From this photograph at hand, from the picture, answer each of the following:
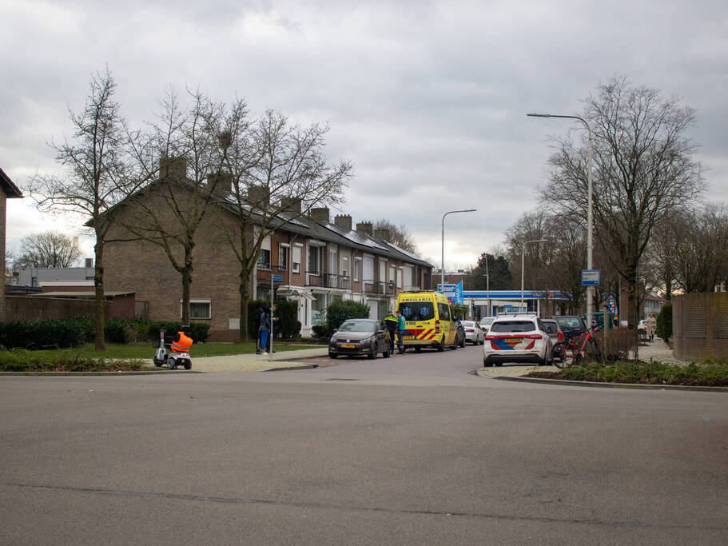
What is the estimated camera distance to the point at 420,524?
19.1ft

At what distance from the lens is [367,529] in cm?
564

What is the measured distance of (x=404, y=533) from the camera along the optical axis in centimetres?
557

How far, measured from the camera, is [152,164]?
30809 mm

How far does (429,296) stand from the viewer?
120ft

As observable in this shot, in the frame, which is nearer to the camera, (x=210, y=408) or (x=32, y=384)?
(x=210, y=408)

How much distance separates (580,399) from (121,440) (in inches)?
341

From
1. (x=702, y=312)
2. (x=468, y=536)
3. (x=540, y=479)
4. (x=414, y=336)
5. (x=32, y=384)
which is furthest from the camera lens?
(x=414, y=336)

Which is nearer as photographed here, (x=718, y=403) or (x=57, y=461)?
(x=57, y=461)

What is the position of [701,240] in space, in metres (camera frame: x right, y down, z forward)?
(19.66, -1.91, 46.41)

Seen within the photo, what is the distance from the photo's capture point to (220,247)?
43.5 m

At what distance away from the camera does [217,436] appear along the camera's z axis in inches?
373

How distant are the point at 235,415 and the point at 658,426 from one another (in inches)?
231

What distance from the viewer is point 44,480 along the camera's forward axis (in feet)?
23.2

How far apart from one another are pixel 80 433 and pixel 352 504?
4.64 metres

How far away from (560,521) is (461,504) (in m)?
0.82

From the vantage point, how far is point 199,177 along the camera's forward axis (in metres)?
32.6

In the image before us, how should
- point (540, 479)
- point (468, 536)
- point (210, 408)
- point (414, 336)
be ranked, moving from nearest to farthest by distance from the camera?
point (468, 536), point (540, 479), point (210, 408), point (414, 336)

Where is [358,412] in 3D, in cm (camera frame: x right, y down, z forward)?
(-9, 210, 1200)

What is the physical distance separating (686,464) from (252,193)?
31.4 metres

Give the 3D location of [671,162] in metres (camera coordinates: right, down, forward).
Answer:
(12.71, -4.56, 32.89)

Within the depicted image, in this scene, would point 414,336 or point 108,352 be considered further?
point 414,336

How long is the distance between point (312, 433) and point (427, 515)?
3.88 m
